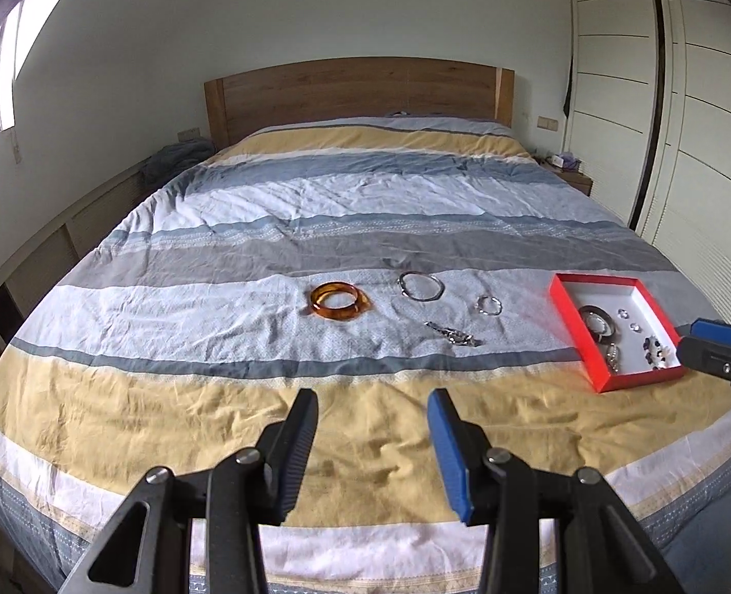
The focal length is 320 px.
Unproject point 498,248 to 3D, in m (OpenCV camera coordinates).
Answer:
(0.255, -0.096, 0.565)

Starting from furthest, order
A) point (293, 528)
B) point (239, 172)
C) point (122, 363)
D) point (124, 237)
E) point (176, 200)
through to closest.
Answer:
point (239, 172)
point (176, 200)
point (124, 237)
point (122, 363)
point (293, 528)

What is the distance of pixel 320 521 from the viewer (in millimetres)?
213

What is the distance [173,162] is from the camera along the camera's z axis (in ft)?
4.810

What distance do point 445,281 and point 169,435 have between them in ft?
1.440

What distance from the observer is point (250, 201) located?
0.810m

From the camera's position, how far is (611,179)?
4.365ft

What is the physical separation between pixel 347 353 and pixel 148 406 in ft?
0.852

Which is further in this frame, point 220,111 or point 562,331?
point 220,111

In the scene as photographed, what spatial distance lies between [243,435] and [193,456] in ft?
0.205

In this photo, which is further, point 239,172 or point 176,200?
point 239,172

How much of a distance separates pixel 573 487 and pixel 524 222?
0.734 m

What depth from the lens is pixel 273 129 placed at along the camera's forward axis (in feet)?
4.530

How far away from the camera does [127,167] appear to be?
4.415 feet

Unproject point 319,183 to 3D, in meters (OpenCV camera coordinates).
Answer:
(-0.143, -0.349, 0.915)

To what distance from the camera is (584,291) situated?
442 millimetres

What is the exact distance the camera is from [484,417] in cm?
29.1
